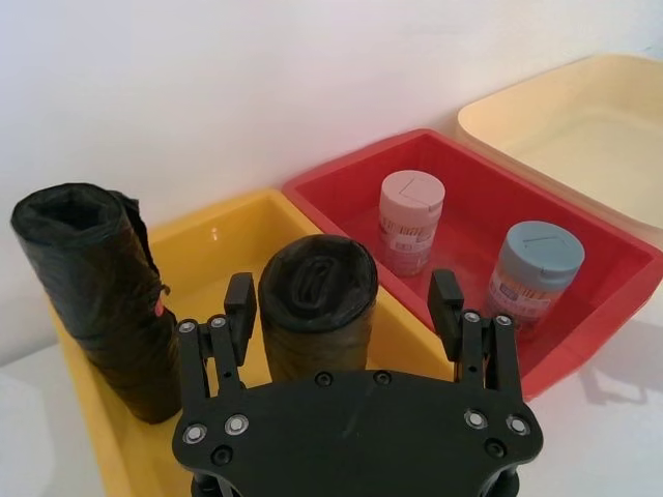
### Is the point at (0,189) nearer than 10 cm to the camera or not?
No

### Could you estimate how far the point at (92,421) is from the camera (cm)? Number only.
20.3

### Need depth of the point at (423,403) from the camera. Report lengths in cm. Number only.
10.9

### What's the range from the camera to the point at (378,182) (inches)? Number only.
16.0

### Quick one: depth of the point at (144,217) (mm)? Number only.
304

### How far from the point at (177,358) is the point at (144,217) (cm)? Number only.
11.3

